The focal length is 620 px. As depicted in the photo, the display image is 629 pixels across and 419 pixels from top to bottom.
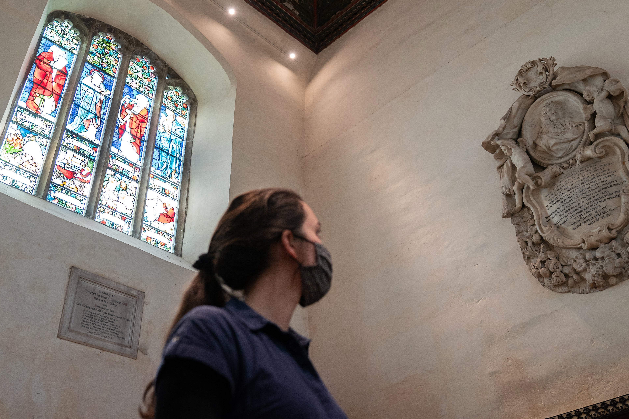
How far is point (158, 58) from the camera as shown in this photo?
27.4ft

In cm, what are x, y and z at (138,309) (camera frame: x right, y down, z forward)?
(-158, 90, 567)

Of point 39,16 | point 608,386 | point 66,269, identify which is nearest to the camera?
point 608,386

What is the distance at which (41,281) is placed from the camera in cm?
509

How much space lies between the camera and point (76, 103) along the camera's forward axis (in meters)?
6.94

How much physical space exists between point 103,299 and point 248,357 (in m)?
4.60

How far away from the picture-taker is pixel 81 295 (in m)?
5.32

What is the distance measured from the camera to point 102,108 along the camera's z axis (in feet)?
23.7

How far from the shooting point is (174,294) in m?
6.07

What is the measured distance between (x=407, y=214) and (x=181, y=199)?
2.78 m

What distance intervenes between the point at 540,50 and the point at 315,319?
378 cm

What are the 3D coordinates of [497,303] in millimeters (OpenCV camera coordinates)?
(1627, 832, 5424)

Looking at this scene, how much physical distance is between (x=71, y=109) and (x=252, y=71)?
2.57 m

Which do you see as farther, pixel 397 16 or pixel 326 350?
pixel 397 16

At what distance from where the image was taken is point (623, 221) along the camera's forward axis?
4728 mm

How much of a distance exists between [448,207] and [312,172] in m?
2.51

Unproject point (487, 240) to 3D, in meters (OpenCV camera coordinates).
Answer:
(1.63, 0.29, 5.76)

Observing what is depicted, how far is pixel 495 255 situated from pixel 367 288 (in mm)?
1541

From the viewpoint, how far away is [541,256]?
5154mm

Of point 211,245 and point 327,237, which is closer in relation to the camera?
point 211,245

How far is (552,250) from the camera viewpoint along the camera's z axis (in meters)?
5.14

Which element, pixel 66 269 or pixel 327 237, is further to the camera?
pixel 327 237

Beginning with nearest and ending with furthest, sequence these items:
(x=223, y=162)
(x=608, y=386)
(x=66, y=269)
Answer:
(x=608, y=386)
(x=66, y=269)
(x=223, y=162)
